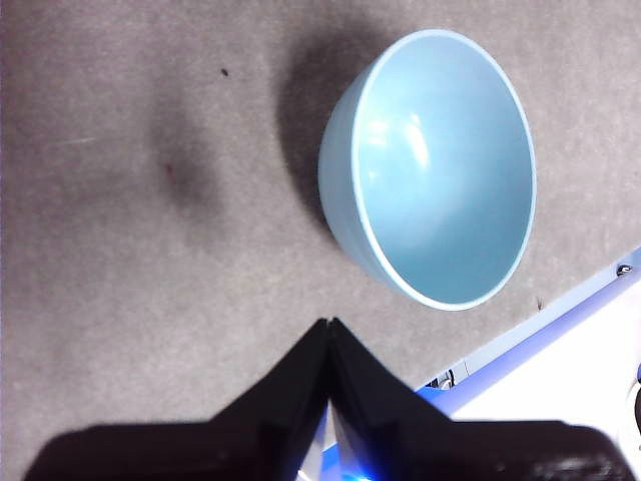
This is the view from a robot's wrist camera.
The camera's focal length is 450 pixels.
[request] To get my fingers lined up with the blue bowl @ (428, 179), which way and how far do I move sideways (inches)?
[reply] right by 2 in
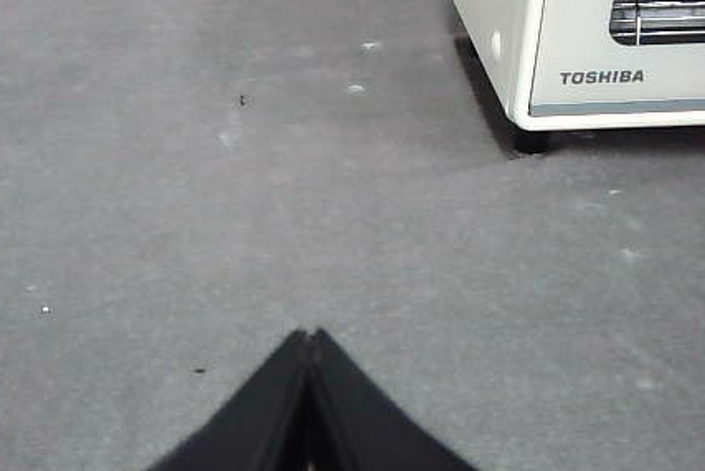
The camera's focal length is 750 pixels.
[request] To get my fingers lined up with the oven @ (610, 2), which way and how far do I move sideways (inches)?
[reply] right by 6 in
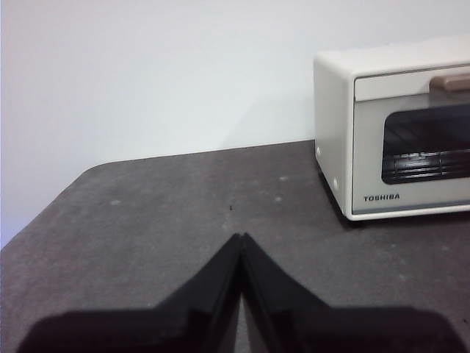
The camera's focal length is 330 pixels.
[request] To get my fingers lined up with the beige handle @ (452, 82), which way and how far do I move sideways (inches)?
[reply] right by 8 in
